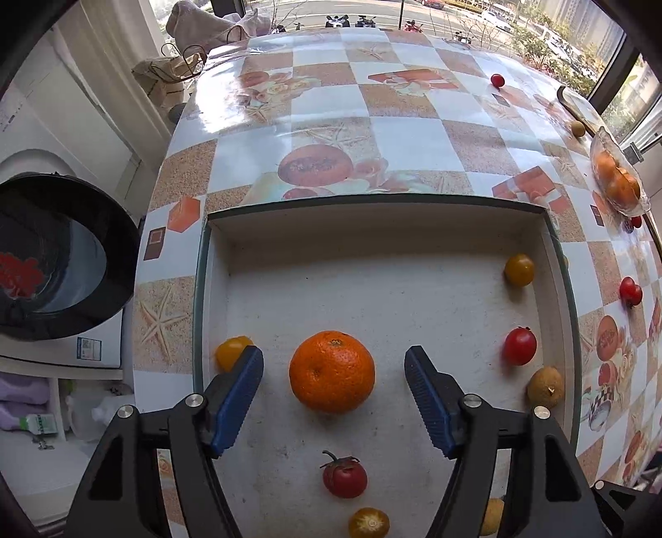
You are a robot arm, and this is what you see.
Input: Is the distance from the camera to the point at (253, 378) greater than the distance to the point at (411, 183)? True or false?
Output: False
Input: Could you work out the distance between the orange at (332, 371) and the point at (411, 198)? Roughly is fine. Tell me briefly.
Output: Estimated: 9 cm.
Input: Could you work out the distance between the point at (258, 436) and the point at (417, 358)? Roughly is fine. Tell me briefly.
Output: 10 cm or so.
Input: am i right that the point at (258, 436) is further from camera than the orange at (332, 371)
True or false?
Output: True
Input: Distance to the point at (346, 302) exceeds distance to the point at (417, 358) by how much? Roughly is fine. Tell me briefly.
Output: That's about 4 cm.
